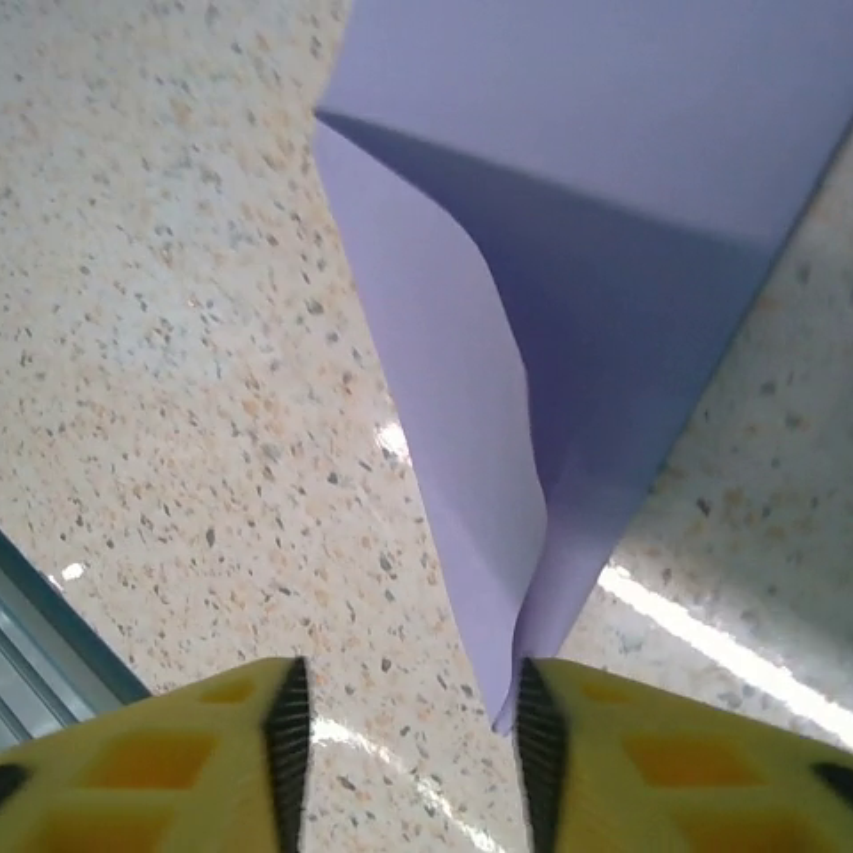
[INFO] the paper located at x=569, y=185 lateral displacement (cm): right 3
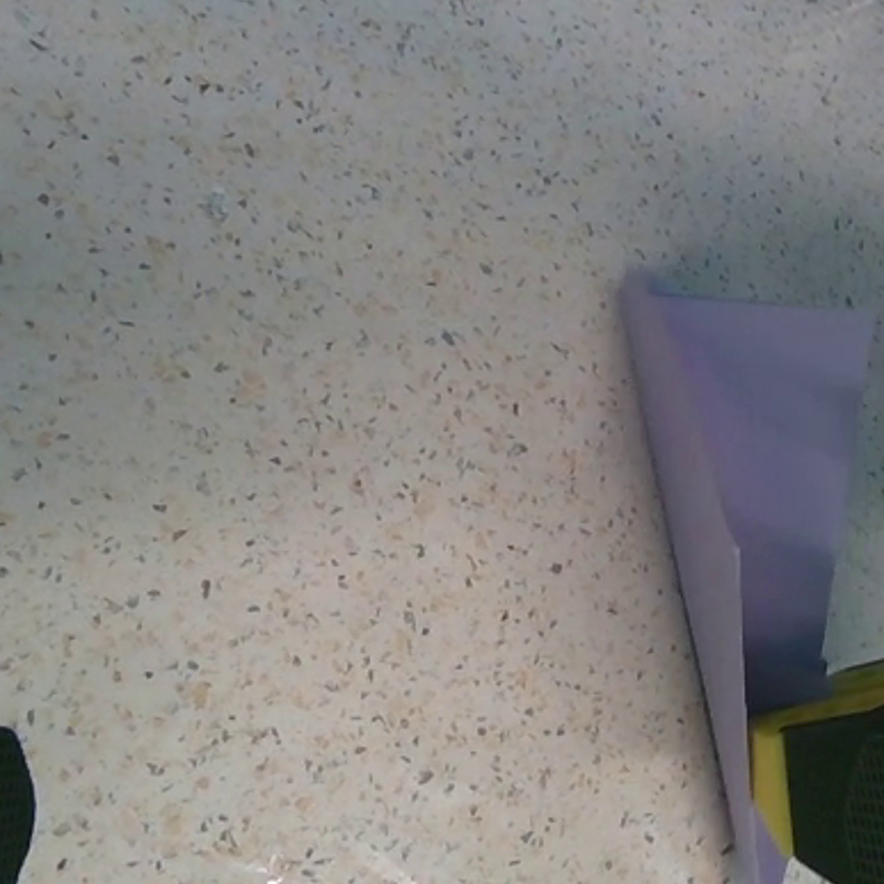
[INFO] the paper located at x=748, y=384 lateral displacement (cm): right 11
